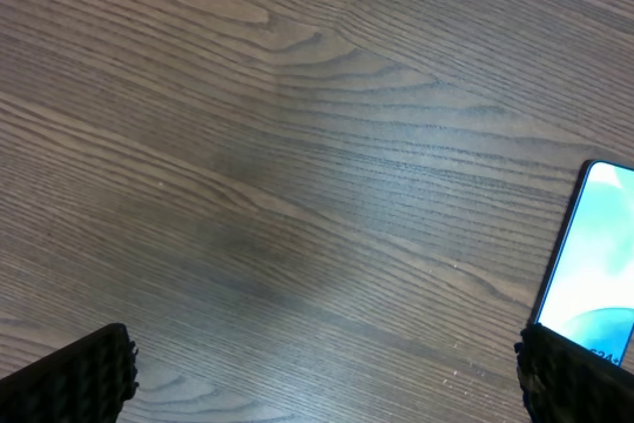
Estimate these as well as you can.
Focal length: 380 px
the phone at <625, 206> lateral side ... right
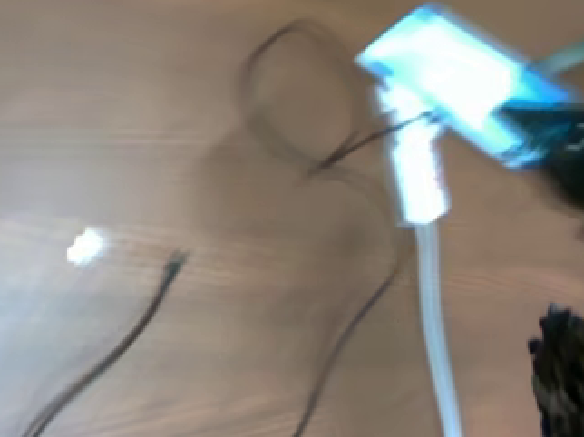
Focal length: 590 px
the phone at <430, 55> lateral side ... right
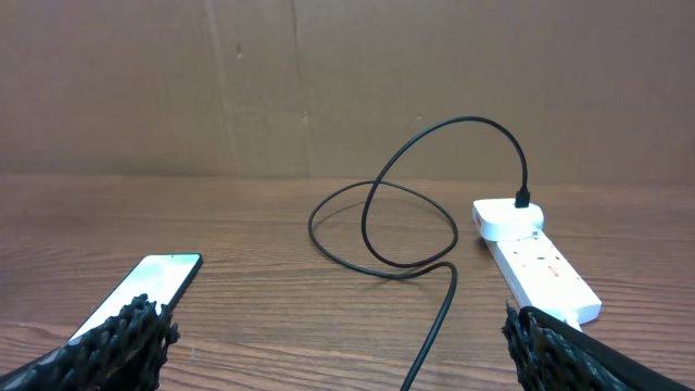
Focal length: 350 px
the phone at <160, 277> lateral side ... left
